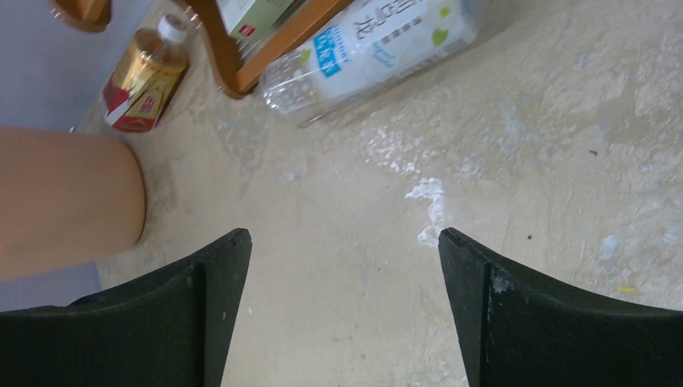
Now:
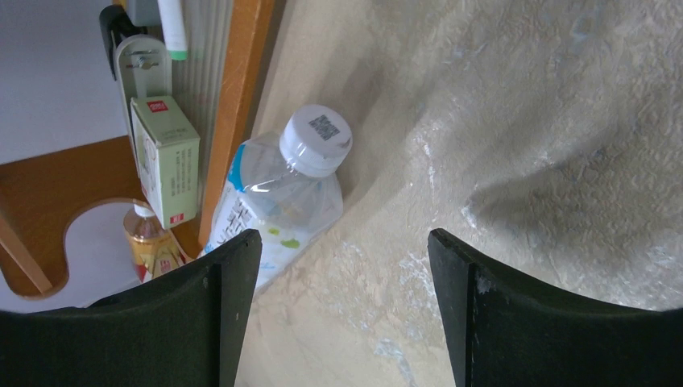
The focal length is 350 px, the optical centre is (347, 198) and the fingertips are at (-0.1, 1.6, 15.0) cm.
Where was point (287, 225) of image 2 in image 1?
[459, 7]
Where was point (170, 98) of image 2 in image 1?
out of view
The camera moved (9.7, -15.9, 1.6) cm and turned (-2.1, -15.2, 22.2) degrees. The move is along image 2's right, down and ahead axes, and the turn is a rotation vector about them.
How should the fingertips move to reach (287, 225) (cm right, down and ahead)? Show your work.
In image 1: (459, 7)
Lens distortion: small
With the camera's turn undone = (459, 7) rotated by (2.1, 15.2, -22.2) degrees = (476, -81)
Disparity in y = -81 - 225 = -306 px
Pixels from centre = -81 - 198 = -279 px
Depth = (focal length · move down - pixels from centre · move ahead) / disparity = (350 · (-15.9) - (-279) · 1.6) / (-306) = (-5565 - (-446.4)) / (-306) = -5118.6 / (-306) = 16.7 cm
Right of the camera = (x - centre x) · depth / focal length = (287 - 347) · 16.7 / 350 = -2.9 cm
Down from the camera = (y - centre y) · depth / focal length = (225 - 198) · 16.7 / 350 = 1.3 cm
Offset = (right, down, depth) - fingertips = (-2.9, 1.3, 16.7) - (-0.1, 1.6, 15.0) = (-2.8, -0.3, 1.7) cm
Would the fingertips close on that exact spot? maybe
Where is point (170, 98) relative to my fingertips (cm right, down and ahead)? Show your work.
In image 1: out of view, so can't triangulate
Estimated depth ≈ 28.1 cm
Right of the camera ≈ -14.5 cm
Down from the camera ≈ -8.1 cm
Offset = (right, down, depth) - fingertips = (-14.5, -8.1, 28.1) - (-0.1, 1.6, 15.0) = (-14.4, -9.7, 13.1) cm
Would the fingertips close on that exact spot? no
